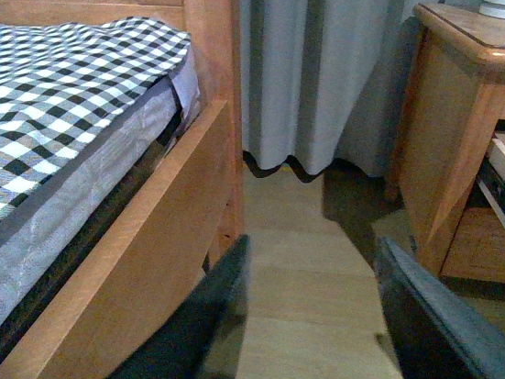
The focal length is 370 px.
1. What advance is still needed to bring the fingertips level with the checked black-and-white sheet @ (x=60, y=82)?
Roughly 21.2 centimeters.
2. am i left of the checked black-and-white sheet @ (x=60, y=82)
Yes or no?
No.
